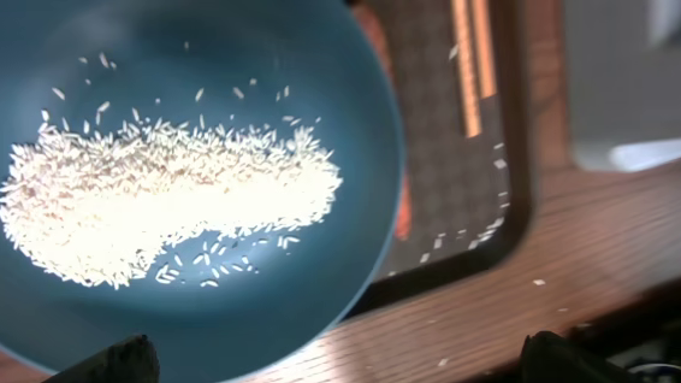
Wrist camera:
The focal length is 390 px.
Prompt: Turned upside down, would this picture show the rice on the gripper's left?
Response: No

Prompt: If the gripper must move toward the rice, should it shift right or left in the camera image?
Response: Left

